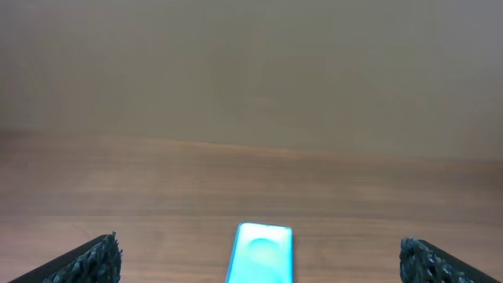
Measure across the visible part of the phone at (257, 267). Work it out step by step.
Physical size ≈ 7.1 cm
Opposite edges: (229, 267), (293, 267)
Size in pixels = 293 - 229 = 64 px
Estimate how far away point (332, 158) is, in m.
0.618
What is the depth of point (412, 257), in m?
0.093
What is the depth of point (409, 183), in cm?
55.4
